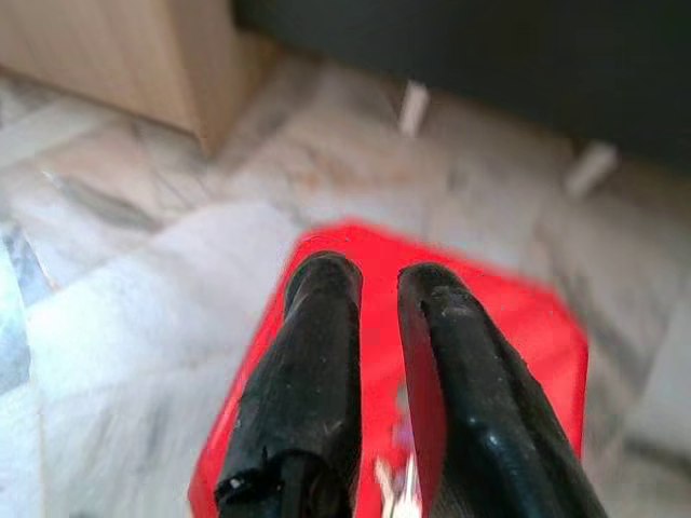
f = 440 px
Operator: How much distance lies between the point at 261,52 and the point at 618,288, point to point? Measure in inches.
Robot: They're about 34.9 inches apart.
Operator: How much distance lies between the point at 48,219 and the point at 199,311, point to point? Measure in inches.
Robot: They're about 14.1 inches apart.
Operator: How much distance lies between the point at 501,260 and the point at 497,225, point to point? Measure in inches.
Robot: They're about 3.2 inches apart.
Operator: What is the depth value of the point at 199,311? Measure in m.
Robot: Approximately 0.775 meters.
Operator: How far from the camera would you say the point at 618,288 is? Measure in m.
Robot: The depth is 0.856 meters.
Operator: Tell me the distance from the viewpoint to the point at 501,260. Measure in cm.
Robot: Approximately 85.8 centimeters.
